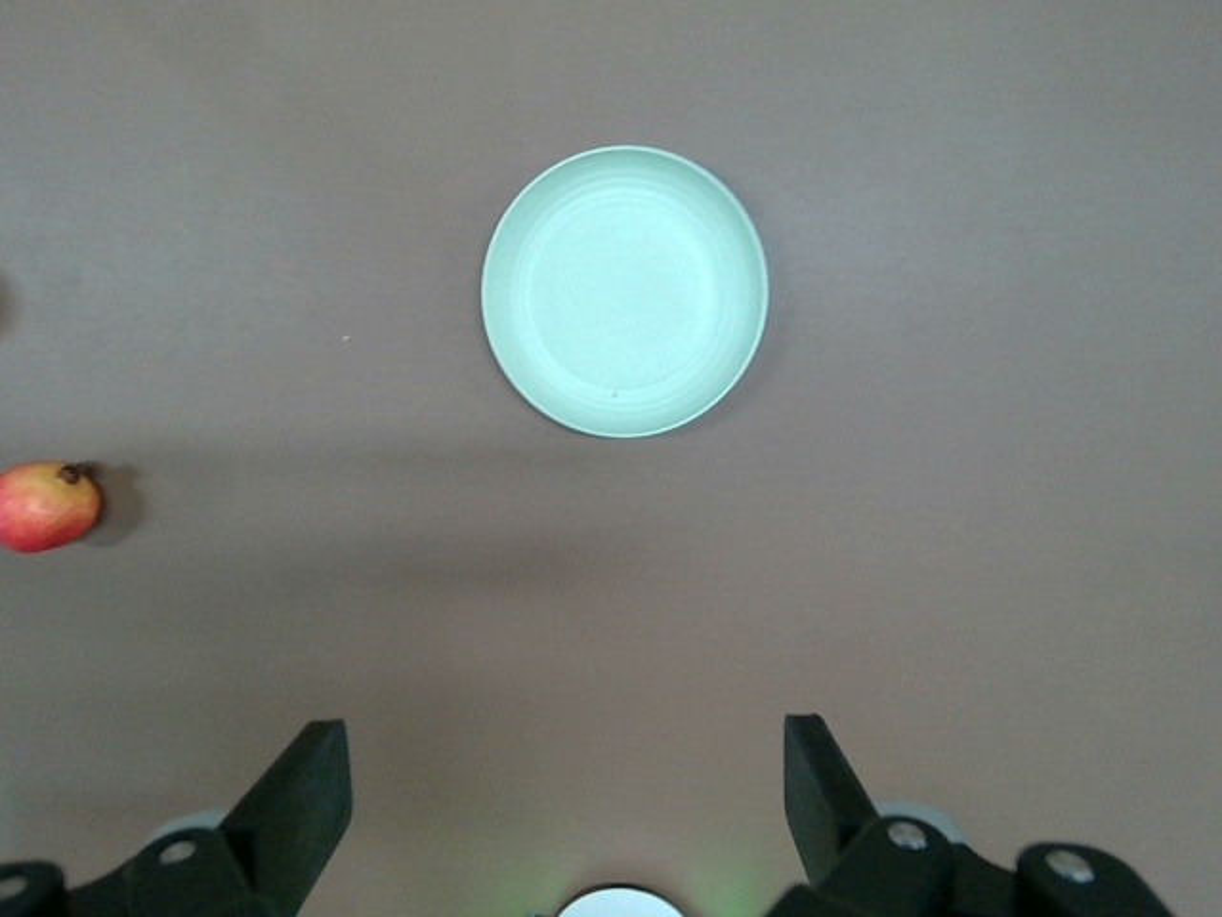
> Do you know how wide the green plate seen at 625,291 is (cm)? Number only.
22.9
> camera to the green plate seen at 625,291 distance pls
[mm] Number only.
601
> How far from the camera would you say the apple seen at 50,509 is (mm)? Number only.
606
